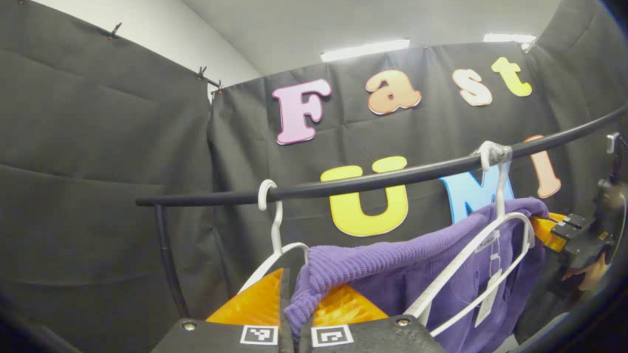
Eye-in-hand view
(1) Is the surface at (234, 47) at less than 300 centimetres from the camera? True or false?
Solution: True.
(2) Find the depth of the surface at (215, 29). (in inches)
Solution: 75.4 inches.
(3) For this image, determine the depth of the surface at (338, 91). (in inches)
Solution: 41.1 inches.
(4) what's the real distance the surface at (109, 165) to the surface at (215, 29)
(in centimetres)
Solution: 221.9 centimetres.
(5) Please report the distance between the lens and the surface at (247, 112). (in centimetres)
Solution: 116.7 centimetres.
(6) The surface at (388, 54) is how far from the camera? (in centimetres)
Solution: 99.2 centimetres.
